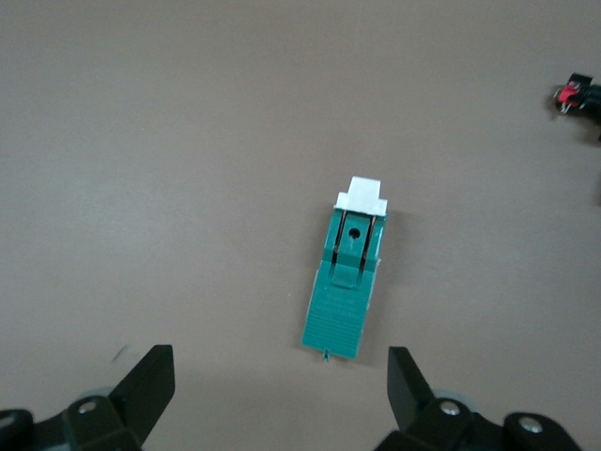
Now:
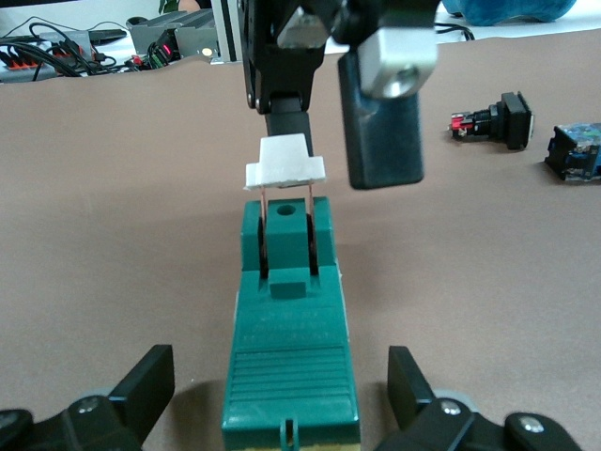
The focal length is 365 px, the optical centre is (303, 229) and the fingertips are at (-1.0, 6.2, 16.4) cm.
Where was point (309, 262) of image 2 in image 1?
[359, 265]
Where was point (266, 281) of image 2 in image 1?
[333, 269]
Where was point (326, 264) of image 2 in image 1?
[368, 270]
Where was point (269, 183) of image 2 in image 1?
[350, 210]
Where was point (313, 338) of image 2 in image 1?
[347, 315]
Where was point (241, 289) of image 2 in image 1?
[319, 271]
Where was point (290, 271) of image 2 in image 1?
[347, 268]
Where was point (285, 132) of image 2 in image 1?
[369, 177]
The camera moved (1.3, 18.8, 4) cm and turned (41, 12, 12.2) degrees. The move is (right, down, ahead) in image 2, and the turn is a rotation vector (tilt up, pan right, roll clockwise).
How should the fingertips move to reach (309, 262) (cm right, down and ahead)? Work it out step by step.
Same point in image 1: (359, 265)
Lens distortion: small
With the camera's turn undone = (359, 265) rotated by (-41, -12, -12.2) degrees = (332, 598)
Parallax in y = 598 - 262 = 336 px
Pixels from centre = 598 - 229 = 369 px
Depth = (focal length * move down - pixels from centre * move ahead) / parallax = (365 * 18.8 - 369 * 4) / 336 = (6862 - 1476) / 336 = 5386 / 336 = 16.0 cm
Right of the camera = (x - centre x) * depth / focal length = (309 - 303) * 16.0 / 365 = 0.3 cm
Down from the camera = (y - centre y) * depth / focal length = (262 - 229) * 16.0 / 365 = 1.4 cm
Offset = (right, down, depth) - fingertips = (0.3, 1.4, 16.0) - (-1.0, 6.2, 16.4) = (1.3, -4.8, -0.4) cm
Between the fingers? no
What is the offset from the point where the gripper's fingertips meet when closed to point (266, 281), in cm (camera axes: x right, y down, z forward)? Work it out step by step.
Same point in image 1: (333, 269)
Lens distortion: small
With the camera's turn undone = (333, 269) rotated by (-41, -12, -12.2) degrees = (298, 620)
Parallax in y = 620 - 281 = 339 px
Pixels from centre = 620 - 229 = 391 px
Depth = (focal length * move down - pixels from centre * move ahead) / parallax = (365 * 18.8 - 391 * 4) / 339 = (6862 - 1564) / 339 = 5298 / 339 = 15.6 cm
Right of the camera = (x - centre x) * depth / focal length = (266 - 303) * 15.6 / 365 = -1.6 cm
Down from the camera = (y - centre y) * depth / focal length = (281 - 229) * 15.6 / 365 = 2.2 cm
Offset = (right, down, depth) - fingertips = (-1.6, 2.2, 15.6) - (-1.0, 6.2, 16.4) = (-0.6, -4.0, -0.8) cm
Between the fingers? no
